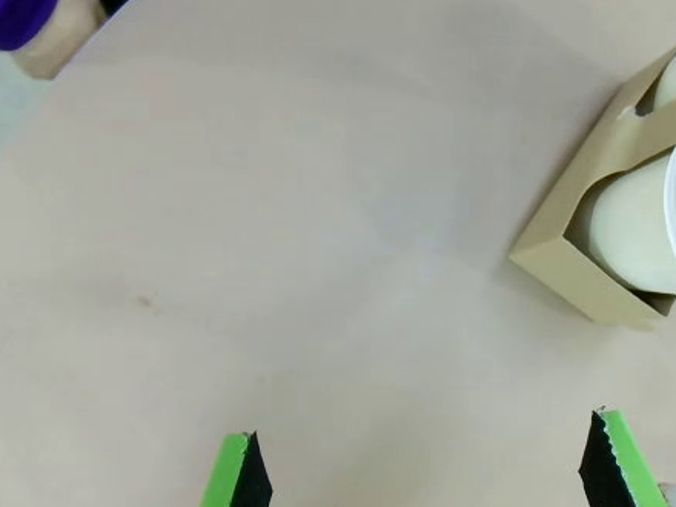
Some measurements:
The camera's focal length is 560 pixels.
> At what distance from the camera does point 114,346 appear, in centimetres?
It's 35.6 cm away.
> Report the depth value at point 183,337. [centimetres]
Maybe 35.8 cm.
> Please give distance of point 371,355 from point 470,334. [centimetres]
I get 6.9 cm.
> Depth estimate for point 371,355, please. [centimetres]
It's roughly 35.9 cm from the lens.
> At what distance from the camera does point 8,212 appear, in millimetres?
367 mm.
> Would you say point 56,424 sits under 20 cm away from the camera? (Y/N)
N
